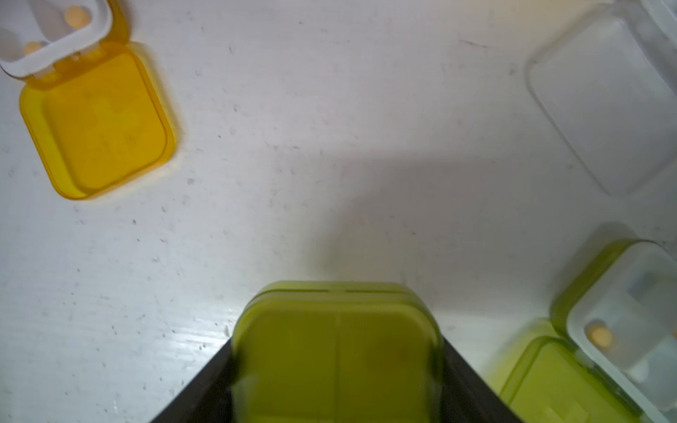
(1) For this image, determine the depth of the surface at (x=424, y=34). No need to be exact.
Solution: 0.15 m.
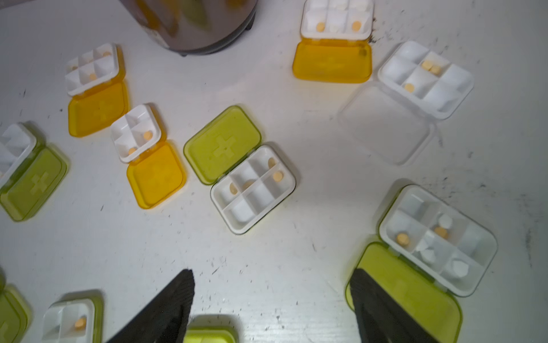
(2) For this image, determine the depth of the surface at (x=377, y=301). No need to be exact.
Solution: 0.07 m.
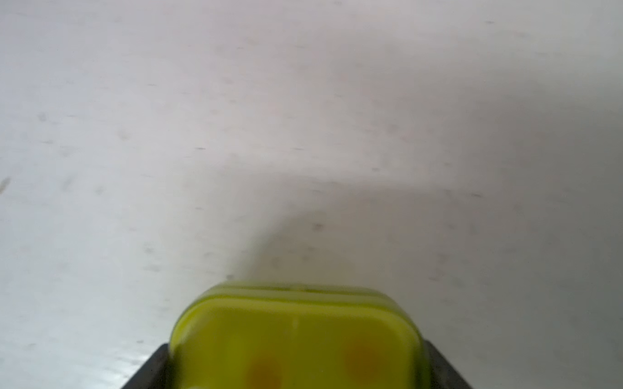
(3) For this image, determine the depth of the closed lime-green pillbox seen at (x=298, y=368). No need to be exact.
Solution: 0.08 m.
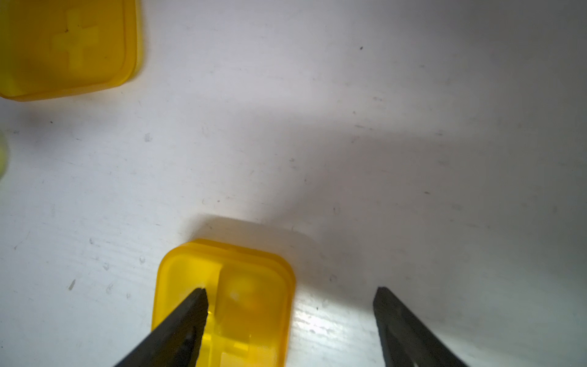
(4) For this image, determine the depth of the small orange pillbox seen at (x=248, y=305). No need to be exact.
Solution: 0.10 m.
